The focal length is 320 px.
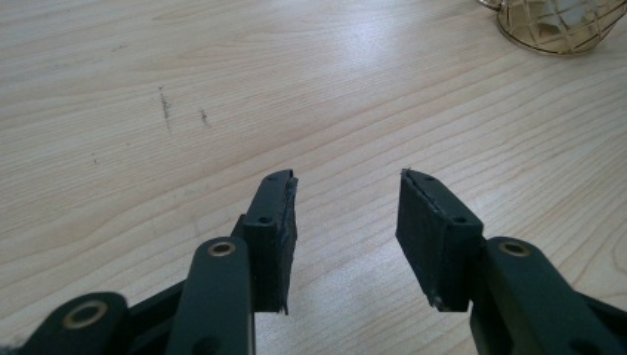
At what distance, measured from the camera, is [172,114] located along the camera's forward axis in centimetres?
19.5

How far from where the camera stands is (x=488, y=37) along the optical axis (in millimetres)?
231

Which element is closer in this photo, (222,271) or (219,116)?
(222,271)

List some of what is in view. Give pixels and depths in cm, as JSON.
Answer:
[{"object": "gold basket", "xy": [561, 25], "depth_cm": 21.3}]

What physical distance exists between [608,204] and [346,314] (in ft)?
0.47

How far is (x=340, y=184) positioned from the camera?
0.17 metres

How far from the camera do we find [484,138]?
0.18 m

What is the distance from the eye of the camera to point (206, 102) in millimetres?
200

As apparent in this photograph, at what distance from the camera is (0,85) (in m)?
0.21

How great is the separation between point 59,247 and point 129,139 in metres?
0.07

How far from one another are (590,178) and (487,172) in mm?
53

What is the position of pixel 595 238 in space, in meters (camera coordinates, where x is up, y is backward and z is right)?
(-0.029, -0.150, 0.132)

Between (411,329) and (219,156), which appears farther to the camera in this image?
(219,156)

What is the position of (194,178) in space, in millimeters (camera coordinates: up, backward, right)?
(0, -171, -64)

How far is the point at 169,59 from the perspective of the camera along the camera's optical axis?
22.2 cm

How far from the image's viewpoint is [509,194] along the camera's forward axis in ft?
0.54

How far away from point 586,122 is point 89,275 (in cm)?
27.7

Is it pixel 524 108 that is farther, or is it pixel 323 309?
pixel 524 108
